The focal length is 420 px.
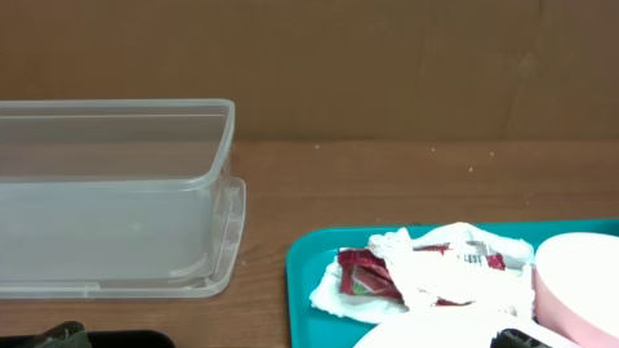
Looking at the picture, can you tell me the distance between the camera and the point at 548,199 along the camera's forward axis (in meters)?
0.488

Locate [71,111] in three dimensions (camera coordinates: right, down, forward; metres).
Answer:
(-0.253, -0.066, 0.436)

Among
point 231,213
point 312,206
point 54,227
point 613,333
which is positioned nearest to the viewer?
point 613,333

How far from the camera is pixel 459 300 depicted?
304mm

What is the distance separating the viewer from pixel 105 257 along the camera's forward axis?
342 millimetres

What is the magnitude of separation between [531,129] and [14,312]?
0.668 m

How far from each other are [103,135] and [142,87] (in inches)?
5.96

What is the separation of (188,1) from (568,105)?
543mm

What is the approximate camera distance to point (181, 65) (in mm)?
565

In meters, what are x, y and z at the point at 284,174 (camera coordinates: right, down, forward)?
(-0.032, 0.001, 0.524)

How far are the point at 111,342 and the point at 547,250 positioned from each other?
0.309 m

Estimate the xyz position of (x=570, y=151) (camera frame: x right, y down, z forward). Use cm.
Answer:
(37.0, -3.1, 60.8)

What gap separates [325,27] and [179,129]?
23.7 cm

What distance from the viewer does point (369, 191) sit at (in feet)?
1.615

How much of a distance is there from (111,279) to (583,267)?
0.383 metres

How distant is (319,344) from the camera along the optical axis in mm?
288

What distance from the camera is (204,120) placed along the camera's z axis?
433 millimetres

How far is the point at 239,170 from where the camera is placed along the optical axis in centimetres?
53.3

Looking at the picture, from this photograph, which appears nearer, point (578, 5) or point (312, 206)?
point (312, 206)

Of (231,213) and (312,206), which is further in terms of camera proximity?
(312,206)

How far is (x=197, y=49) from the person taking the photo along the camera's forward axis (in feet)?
1.827

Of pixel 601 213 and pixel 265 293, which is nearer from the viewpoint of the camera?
pixel 265 293

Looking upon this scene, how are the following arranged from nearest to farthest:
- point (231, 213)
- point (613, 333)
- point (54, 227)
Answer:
point (613, 333) → point (54, 227) → point (231, 213)
